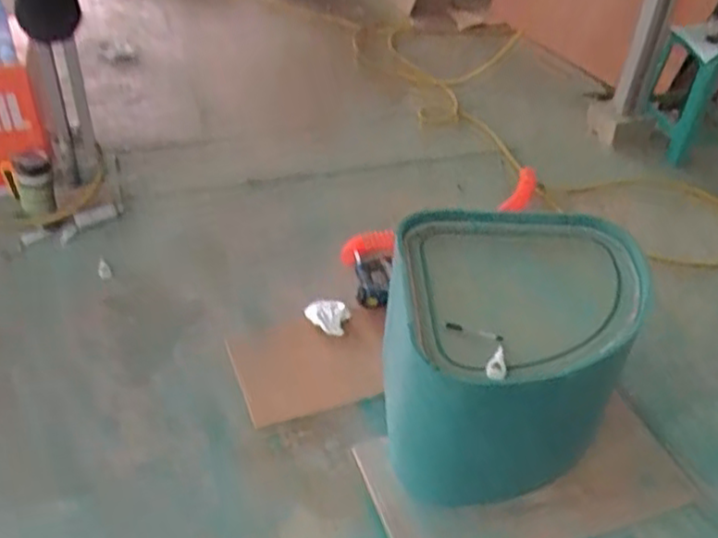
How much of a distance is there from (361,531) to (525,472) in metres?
0.369

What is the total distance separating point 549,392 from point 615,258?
41.7cm

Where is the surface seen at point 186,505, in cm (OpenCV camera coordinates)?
(-36.5, 50.0, 149.9)

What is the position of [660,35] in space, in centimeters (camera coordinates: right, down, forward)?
(103.4, -80.2, 242.1)

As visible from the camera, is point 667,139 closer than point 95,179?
No

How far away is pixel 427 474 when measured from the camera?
1526 mm

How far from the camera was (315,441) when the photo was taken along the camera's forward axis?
5.387 ft

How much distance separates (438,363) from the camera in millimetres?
1391

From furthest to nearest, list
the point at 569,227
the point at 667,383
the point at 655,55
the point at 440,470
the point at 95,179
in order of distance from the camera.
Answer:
1. the point at 655,55
2. the point at 95,179
3. the point at 667,383
4. the point at 569,227
5. the point at 440,470

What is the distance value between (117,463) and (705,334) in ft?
5.237

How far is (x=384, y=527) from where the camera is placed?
149.8cm

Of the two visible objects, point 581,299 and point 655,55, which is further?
point 655,55

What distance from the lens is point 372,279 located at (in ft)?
6.783

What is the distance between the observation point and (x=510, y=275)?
1659mm

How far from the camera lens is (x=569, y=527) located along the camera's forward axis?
1.511 meters

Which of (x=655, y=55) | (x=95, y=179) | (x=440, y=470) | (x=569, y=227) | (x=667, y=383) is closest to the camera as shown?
(x=440, y=470)

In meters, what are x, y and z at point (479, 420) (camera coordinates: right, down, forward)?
(0.235, 0.295, 1.375)

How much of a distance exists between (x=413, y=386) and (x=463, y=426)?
0.460 ft

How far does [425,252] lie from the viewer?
5.450ft

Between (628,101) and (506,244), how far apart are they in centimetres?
128.2

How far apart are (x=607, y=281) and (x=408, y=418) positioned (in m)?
0.553

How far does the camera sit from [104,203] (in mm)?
2332

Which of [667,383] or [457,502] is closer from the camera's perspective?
[457,502]
